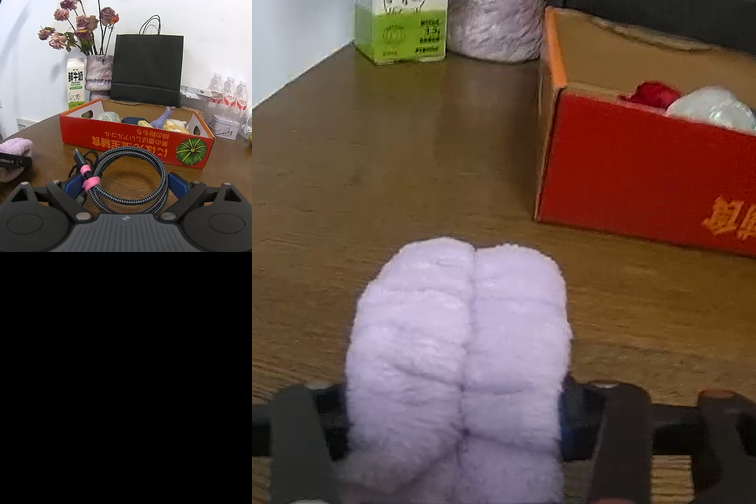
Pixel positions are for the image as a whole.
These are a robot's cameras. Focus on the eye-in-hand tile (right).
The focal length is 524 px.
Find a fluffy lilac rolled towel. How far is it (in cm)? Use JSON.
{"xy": [460, 363], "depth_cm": 11.2}
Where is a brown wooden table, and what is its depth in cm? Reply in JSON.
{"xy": [299, 186], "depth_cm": 27.8}
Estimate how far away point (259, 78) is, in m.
0.692
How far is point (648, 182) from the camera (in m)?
0.242
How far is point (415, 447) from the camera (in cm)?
9.9
